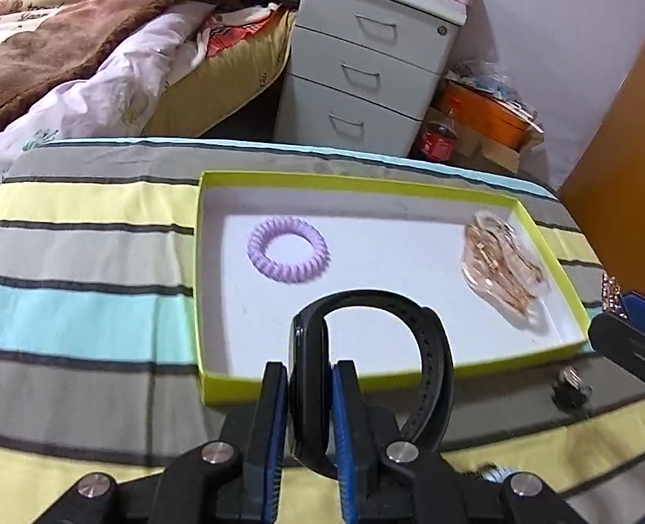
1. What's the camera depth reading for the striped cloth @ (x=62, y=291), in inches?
8.3 in
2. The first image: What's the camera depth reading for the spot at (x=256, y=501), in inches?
2.6 in
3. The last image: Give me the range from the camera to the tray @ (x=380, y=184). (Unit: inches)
11.9 in
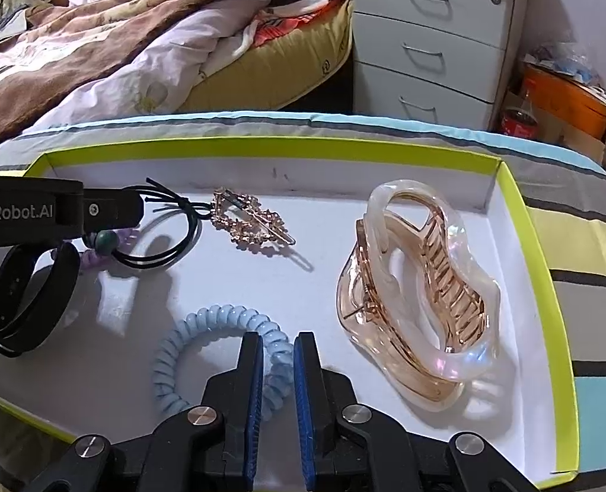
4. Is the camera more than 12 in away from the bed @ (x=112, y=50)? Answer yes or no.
yes
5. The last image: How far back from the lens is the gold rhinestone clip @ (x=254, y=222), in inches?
6.9 in
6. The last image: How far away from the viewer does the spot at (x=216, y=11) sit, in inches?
24.2 in
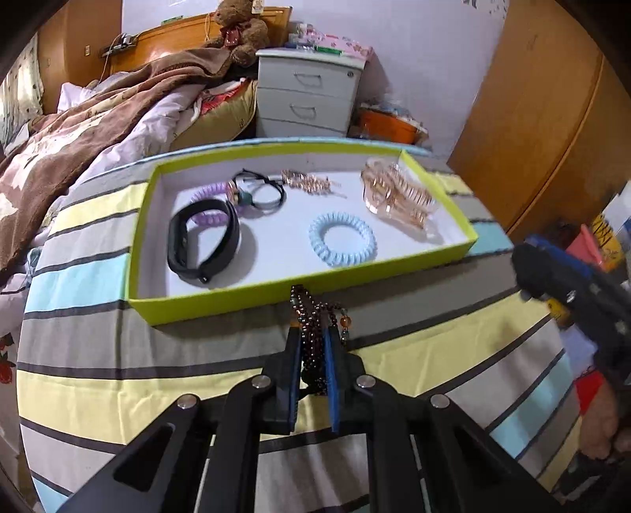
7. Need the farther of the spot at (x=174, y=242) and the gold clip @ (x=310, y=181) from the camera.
the gold clip @ (x=310, y=181)
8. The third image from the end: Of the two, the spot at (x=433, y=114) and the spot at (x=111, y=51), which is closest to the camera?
the spot at (x=111, y=51)
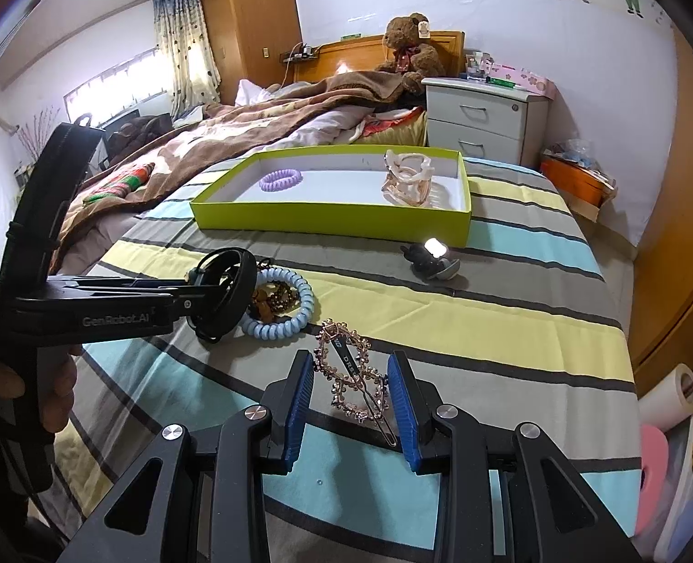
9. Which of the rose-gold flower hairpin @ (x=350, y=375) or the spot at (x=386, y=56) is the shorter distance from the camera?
the rose-gold flower hairpin @ (x=350, y=375)
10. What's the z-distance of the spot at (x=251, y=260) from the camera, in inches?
7.0 in
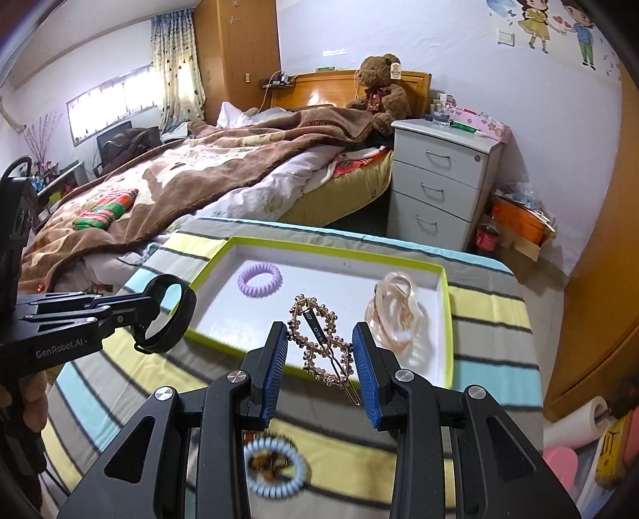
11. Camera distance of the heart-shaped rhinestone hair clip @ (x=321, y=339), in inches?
4.7 in
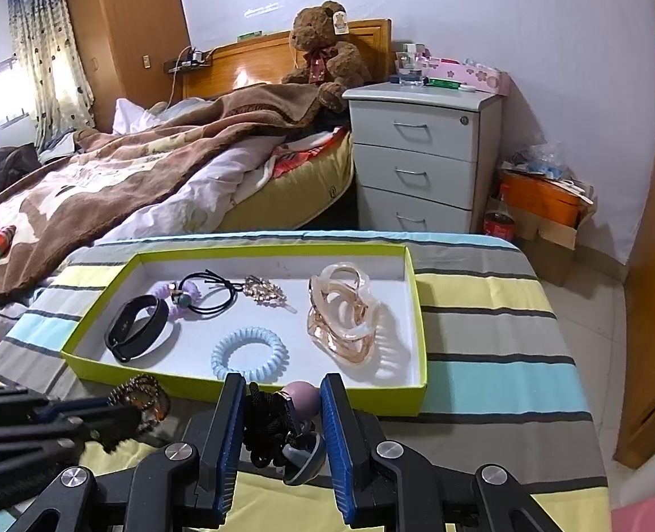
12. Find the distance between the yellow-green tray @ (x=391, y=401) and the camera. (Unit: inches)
7.5 in
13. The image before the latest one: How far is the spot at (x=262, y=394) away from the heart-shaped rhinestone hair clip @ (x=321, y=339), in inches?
2.1 in
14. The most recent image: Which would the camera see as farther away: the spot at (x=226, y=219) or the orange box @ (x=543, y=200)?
the orange box @ (x=543, y=200)
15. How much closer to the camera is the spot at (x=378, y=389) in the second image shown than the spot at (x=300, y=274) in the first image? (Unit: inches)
5.2 in
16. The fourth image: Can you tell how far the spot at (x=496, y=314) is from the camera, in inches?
6.3 in
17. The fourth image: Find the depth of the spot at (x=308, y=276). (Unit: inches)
8.1 in
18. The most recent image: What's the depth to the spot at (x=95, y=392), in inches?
8.7 in
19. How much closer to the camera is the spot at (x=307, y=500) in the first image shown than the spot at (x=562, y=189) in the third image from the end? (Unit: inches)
25.5 in
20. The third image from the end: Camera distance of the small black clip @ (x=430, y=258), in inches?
7.2 in
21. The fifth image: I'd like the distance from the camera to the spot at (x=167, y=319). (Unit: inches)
10.2 in
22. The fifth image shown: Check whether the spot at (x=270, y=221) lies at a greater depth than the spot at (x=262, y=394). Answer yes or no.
yes
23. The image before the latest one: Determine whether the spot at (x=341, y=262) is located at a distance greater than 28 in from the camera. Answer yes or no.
no
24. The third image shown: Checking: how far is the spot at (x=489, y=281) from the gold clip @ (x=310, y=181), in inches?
8.4 in
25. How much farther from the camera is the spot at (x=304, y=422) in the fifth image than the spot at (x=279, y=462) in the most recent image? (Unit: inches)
3.2 in
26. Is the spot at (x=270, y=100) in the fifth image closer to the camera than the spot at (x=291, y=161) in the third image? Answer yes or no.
no
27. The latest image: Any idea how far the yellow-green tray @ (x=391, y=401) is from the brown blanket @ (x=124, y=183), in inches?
37.8 in
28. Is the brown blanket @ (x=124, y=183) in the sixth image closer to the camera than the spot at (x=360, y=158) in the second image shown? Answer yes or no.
no
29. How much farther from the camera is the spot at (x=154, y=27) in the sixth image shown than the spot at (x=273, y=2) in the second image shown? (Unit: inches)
34.6 in
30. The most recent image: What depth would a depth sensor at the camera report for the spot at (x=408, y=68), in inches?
39.1 in
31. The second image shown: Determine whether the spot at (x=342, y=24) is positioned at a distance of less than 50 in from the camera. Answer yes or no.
yes
